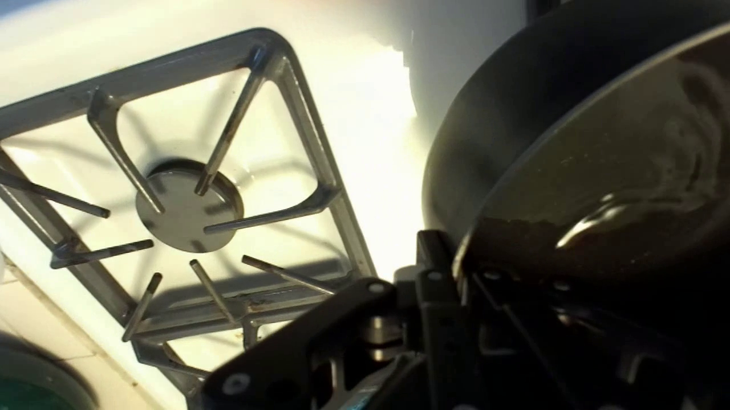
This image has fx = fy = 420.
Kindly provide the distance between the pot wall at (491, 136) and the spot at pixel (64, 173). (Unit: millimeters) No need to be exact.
343 millimetres
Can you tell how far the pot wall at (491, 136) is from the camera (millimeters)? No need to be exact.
132 millimetres
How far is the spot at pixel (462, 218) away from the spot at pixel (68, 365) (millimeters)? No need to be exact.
504 millimetres
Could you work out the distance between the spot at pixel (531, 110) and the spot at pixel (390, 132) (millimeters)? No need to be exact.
175 millimetres
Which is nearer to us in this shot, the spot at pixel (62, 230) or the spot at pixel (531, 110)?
the spot at pixel (531, 110)
